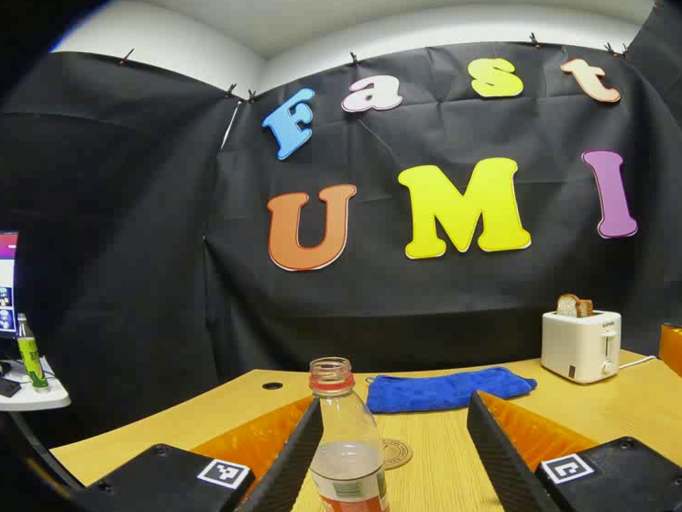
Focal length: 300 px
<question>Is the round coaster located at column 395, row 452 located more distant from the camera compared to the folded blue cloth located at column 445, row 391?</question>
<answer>nope</answer>
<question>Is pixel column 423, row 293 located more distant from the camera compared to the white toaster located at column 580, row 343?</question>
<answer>yep</answer>
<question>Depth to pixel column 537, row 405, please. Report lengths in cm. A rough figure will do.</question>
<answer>about 34 cm</answer>
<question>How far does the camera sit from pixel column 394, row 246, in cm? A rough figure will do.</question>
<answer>about 74 cm</answer>
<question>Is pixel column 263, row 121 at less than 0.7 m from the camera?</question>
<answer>nope</answer>
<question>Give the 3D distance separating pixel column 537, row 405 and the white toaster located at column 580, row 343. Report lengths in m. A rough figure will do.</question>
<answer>about 0.16 m</answer>
